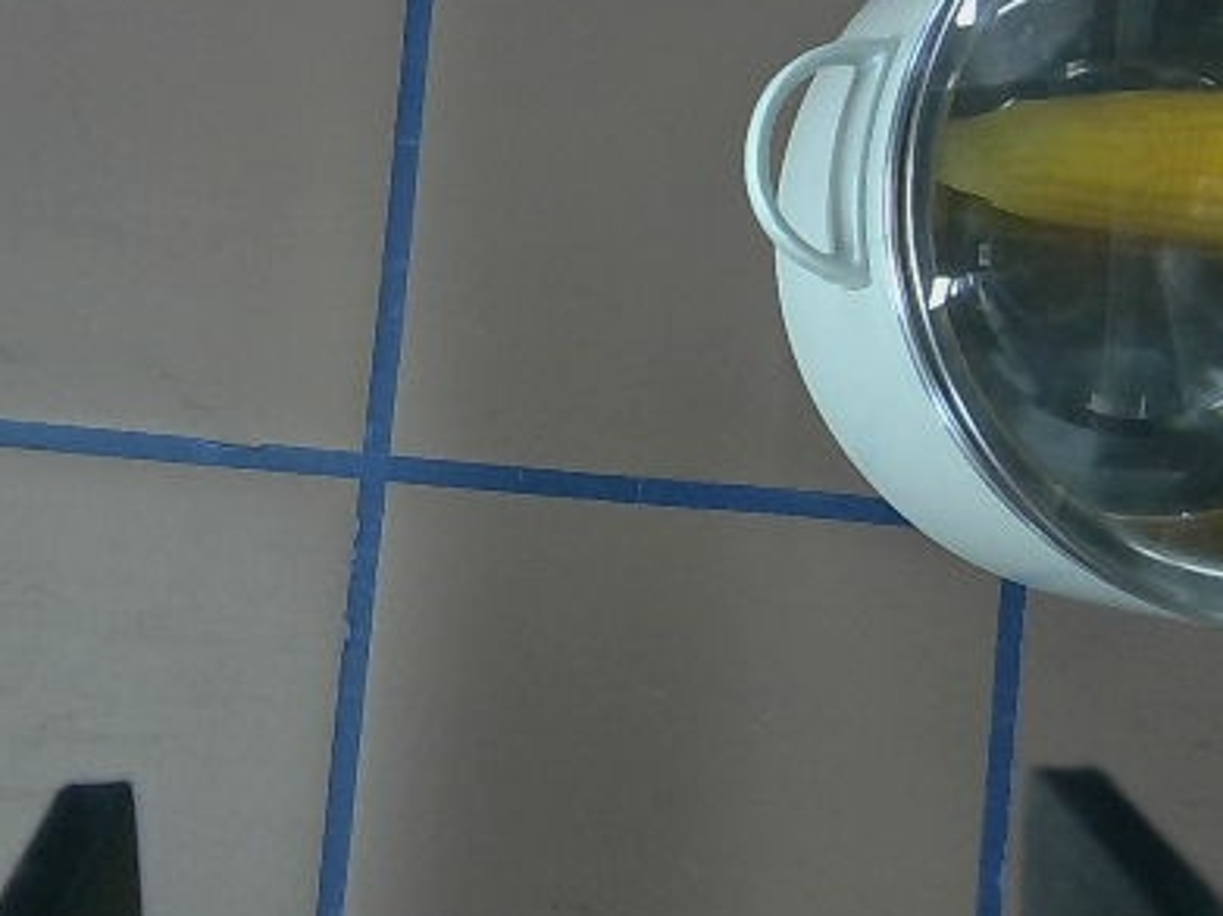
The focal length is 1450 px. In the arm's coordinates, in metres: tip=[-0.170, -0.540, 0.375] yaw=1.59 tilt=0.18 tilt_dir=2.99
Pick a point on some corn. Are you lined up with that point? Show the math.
Corn: at (1158, 167)
Spot straight below the gripper: (460, 520)
Offset right in the image ≈ 0.219 m
Offset up in the image ≈ 0.117 m
Image right, in the arm's axes = (cos(yaw), sin(yaw)) = (cos(1.59), sin(1.59)) = (-0.019, 1.000)
Image up, in the arm's axes = (-sin(yaw), cos(yaw)) = (-1.000, -0.019)
Move = offset right × image right + offset up × image up = 0.219 × (-0.019, 1.000) + 0.117 × (-1.000, -0.019) = (-0.121, 0.217) m
Goal = tip + move = (-0.170, -0.540) + (-0.121, 0.217) = (-0.291, -0.323) m
Length of the move = √((-0.121)² + 0.217²) = 0.248 m
Lined up (within 0.02 m)? 0.248 ≥ 0.02, so no
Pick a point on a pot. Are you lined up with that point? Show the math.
Pot: at (1105, 204)
Spot straight below the gripper: (460, 520)
Offset right in the image ≈ 0.206 m
Offset up in the image ≈ 0.106 m
Image right, in the arm's axes = (cos(yaw), sin(yaw)) = (cos(1.59), sin(1.59)) = (-0.019, 1.000)
Image up, in the arm's axes = (-sin(yaw), cos(yaw)) = (-1.000, -0.019)
Move = offset right × image right + offset up × image up = 0.206 × (-0.019, 1.000) + 0.106 × (-1.000, -0.019) = (-0.110, 0.204) m
Goal = tip + move = (-0.170, -0.540) + (-0.110, 0.204) = (-0.280, -0.336) m
Length of the move = √((-0.110)² + 0.204²) = 0.232 m
Lined up (within 0.02 m)? 0.232 ≥ 0.02, so no
